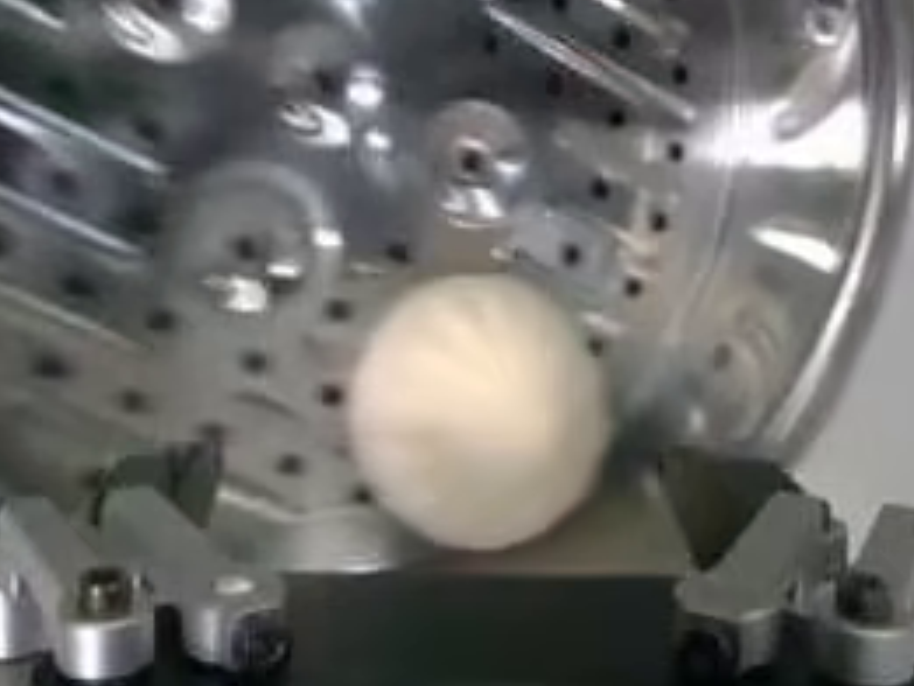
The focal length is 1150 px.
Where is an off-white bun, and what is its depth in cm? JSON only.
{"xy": [474, 404], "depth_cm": 31.5}
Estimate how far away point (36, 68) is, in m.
0.305
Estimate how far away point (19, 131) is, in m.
0.306
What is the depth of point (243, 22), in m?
0.322
